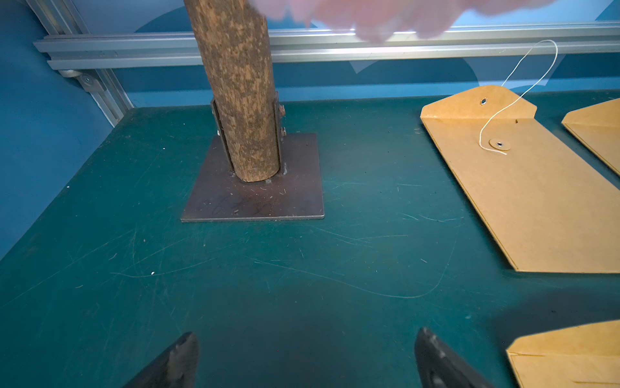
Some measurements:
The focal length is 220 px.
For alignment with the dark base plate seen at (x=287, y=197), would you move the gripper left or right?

left

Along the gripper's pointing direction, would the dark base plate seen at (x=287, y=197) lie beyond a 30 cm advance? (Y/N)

N

